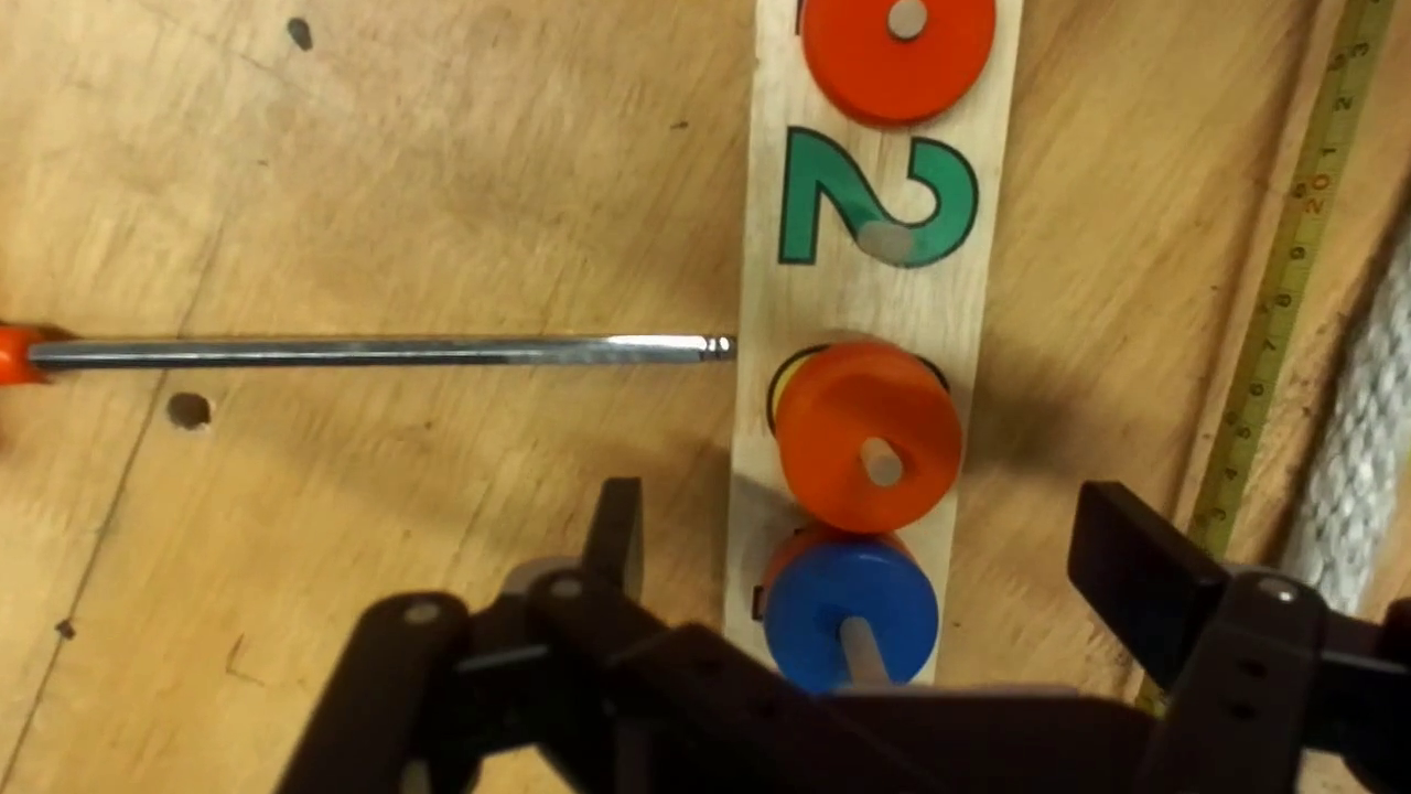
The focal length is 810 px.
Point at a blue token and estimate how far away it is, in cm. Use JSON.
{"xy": [826, 602], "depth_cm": 17.5}
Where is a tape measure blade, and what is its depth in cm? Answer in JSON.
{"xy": [1269, 332], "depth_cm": 17.4}
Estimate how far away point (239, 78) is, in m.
0.170
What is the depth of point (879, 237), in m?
0.171
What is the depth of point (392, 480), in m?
0.195
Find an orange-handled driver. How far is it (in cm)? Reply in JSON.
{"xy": [387, 353], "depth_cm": 17.9}
